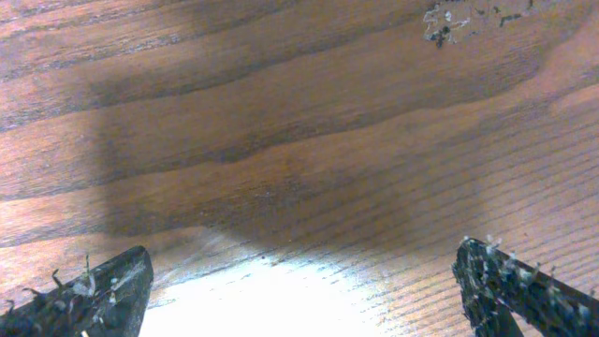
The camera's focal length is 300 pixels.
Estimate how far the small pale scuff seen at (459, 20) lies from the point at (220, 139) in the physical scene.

97 mm

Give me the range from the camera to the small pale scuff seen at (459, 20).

110 mm

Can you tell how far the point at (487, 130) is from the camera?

115 mm

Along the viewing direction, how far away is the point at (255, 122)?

106 mm

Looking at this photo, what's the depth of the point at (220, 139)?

105 mm

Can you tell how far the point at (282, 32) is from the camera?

104 mm

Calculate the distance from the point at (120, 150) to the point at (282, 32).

68 mm

